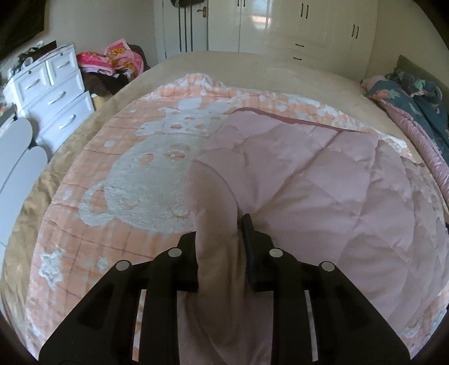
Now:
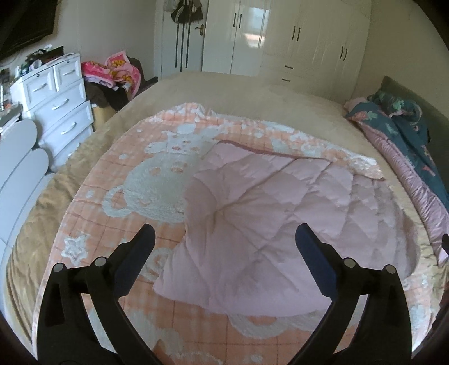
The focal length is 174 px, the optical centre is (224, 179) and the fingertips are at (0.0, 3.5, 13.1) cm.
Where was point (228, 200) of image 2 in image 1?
[258, 200]
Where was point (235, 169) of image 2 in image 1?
[264, 145]
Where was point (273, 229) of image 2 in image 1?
[336, 252]
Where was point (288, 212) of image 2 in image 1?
[355, 217]
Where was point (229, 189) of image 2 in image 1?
[257, 182]
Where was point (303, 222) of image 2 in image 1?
[374, 232]
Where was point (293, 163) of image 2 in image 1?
[339, 137]
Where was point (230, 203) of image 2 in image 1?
[262, 208]
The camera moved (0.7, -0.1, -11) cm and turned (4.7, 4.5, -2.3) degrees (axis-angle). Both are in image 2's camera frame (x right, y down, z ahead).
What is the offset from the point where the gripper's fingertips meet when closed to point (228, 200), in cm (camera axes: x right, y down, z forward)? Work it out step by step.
In image 1: (258, 200)
Lens distortion: small
Corrected for the turn = (258, 200) rotated by (-4.7, -4.5, 2.3) degrees = (243, 215)
Disparity in x = 243 - 228 = 15 px
Pixels from centre = 243 - 224 = 19 px
Depth = (focal length * move right - pixels from centre * move ahead) / disparity = (174 * 0.7 - 19 * (-11)) / 15 = (121.8 - (-209)) / 15 = 330.8 / 15 = 22.1 cm
Right of the camera = (x - centre x) * depth / focal length = (228 - 224) * 22.1 / 174 = 0.5 cm
Down from the camera = (y - centre y) * depth / focal length = (200 - 179) * 22.1 / 174 = 2.7 cm
Offset = (right, down, depth) - fingertips = (0.5, 2.7, 22.1) - (0.0, 3.5, 13.1) = (0.5, -0.8, 9.0) cm
If I closed now, would that point be between the fingertips? no
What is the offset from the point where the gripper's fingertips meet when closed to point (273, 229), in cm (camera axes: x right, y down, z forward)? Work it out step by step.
In image 1: (336, 252)
Lens distortion: too large to triangulate
Estimated depth ~ 19.8 cm
Right of the camera ~ 5.9 cm
Down from the camera ~ 6.1 cm
Offset = (right, down, depth) - fingertips = (5.9, 6.1, 19.8) - (0.0, 3.5, 13.1) = (5.9, 2.6, 6.7) cm
If I closed now, would that point be between the fingertips? no
